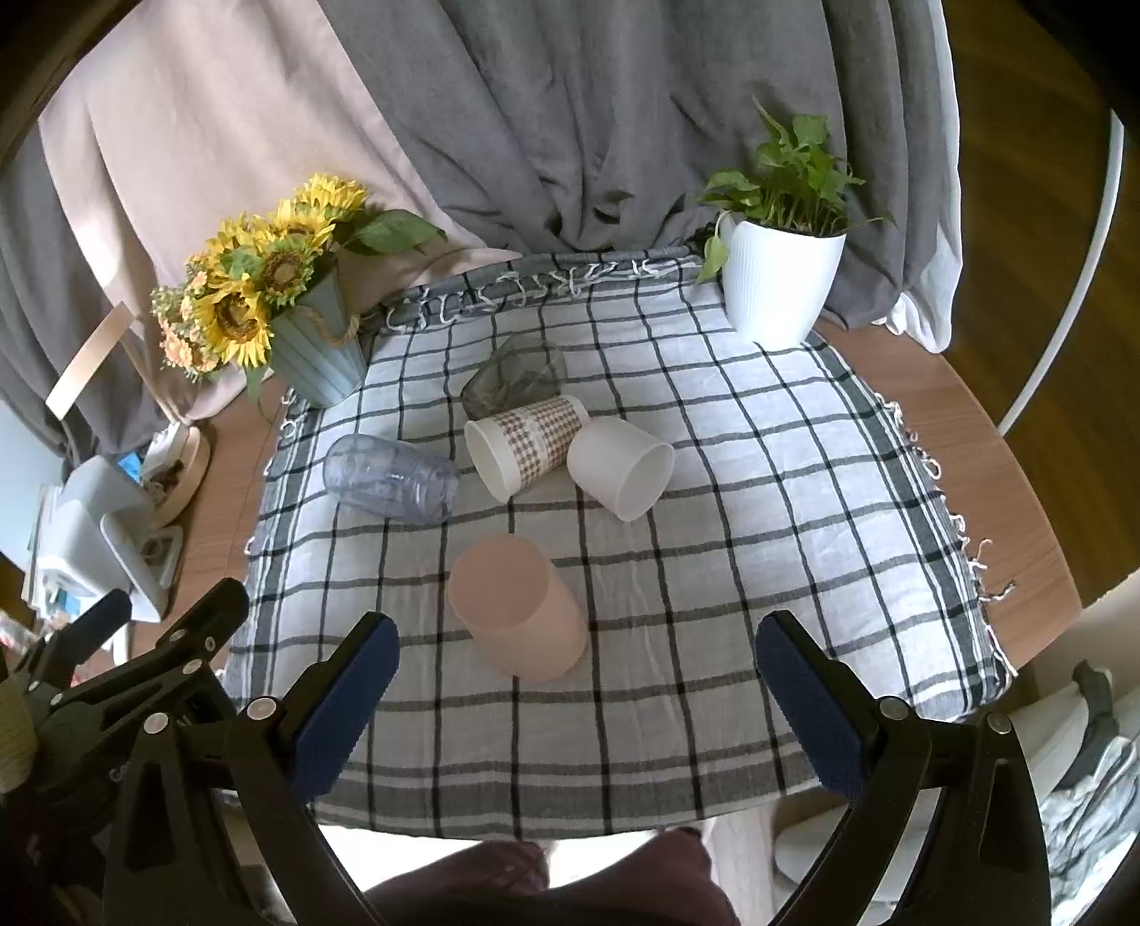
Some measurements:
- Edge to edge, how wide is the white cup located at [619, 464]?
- 8.5 centimeters
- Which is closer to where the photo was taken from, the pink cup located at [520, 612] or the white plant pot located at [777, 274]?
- The pink cup, I think.
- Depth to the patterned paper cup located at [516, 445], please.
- It's roughly 33.5 centimeters from the lens.
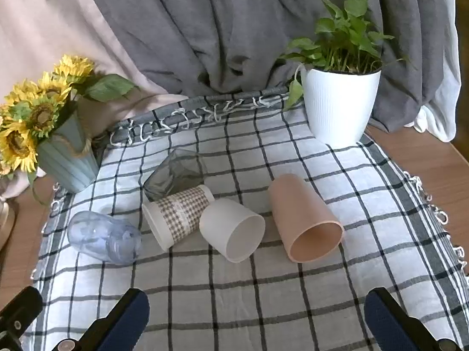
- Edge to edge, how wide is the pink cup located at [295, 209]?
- 6.6 centimeters
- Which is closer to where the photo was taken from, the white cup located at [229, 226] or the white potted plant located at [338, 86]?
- The white cup, I think.
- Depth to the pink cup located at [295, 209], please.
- It's roughly 31.1 centimeters from the lens.
